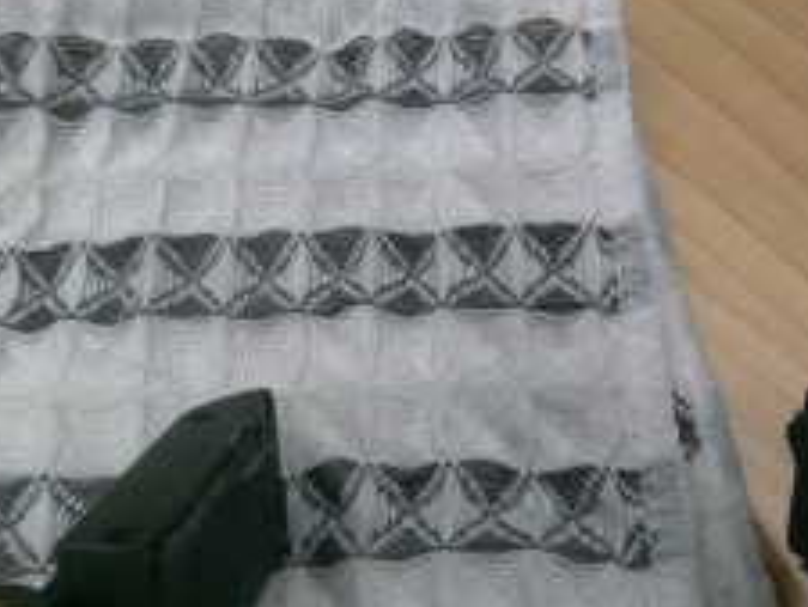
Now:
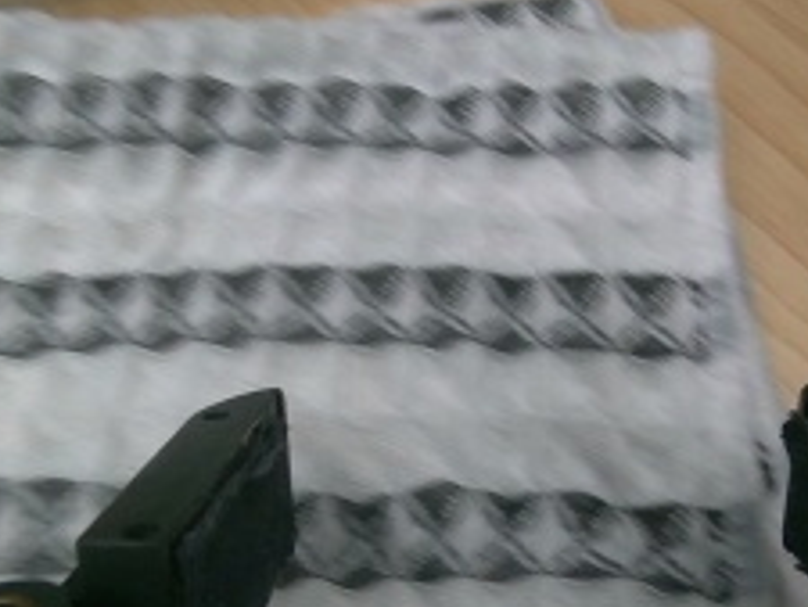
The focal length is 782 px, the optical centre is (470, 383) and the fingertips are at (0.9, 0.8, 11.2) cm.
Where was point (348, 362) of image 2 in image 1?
[235, 335]
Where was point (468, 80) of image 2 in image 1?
[360, 30]
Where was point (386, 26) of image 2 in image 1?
out of view
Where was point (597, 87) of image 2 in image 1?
[498, 30]
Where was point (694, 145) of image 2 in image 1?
[603, 86]
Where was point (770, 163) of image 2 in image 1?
[707, 121]
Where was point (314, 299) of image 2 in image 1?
[198, 271]
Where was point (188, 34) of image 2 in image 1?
out of view
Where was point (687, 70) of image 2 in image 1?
[593, 7]
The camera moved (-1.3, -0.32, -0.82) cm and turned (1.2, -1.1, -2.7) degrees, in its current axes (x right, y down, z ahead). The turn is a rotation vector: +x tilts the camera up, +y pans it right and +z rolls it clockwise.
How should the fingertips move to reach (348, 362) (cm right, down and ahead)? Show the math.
In image 1: (235, 335)
Lens distortion: small
With the camera's turn undone = (235, 335) rotated by (-1.2, 1.1, 2.7) degrees = (254, 341)
Shift in x = 254 - 348 = -94 px
Pixels from centre = 254 - 470 = -216 px
Depth = (focal length * move right - pixels from centre * move ahead) / shift = (782 * (-1.3) - (-216) * (-0.82)) / (-94) = (-1016.6 - 177.12) / (-94) = -1193.72 / (-94) = 12.7 cm
Right of the camera = (x - centre x) * depth / focal length = (348 - 470) * 12.7 / 782 = -2.0 cm
Down from the camera = (y - centre y) * depth / focal length = (362 - 383) * 12.7 / 782 = -0.3 cm
Offset = (right, down, depth) - fingertips = (-2.0, -0.3, 12.7) - (0.9, 0.8, 11.2) = (-2.9, -1.1, 1.5) cm
Would the fingertips close on that exact spot? no
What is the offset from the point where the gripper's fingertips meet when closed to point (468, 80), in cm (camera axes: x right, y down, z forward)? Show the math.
In image 1: (360, 30)
Lens distortion: small
With the camera's turn undone = (360, 30) rotated by (-1.2, 1.1, 2.7) degrees = (392, 46)
Shift in x = 392 - 468 = -76 px
Pixels from centre = 392 - 470 = -78 px
Depth = (focal length * move right - pixels from centre * move ahead) / shift = (782 * (-1.3) - (-78) * (-0.82)) / (-76) = (-1016.6 - 63.96) / (-76) = -1080.56 / (-76) = 14.2 cm
Right of the camera = (x - centre x) * depth / focal length = (468 - 470) * 14.2 / 782 = 0.0 cm
Down from the camera = (y - centre y) * depth / focal length = (80 - 383) * 14.2 / 782 = -5.5 cm
Offset = (right, down, depth) - fingertips = (0.0, -5.5, 14.2) - (0.9, 0.8, 11.2) = (-0.9, -6.3, 3.0) cm
Would the fingertips close on that exact spot? no
